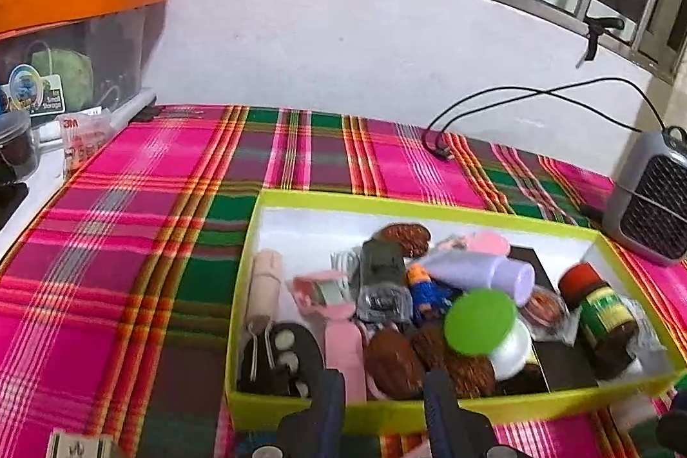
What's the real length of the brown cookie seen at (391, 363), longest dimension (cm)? approx. 3.2 cm
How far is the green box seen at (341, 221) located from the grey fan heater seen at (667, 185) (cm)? approx. 32.7 cm
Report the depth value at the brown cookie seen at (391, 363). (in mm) approx. 165 mm
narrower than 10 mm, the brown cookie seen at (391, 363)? no
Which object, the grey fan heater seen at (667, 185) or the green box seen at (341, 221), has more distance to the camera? the grey fan heater
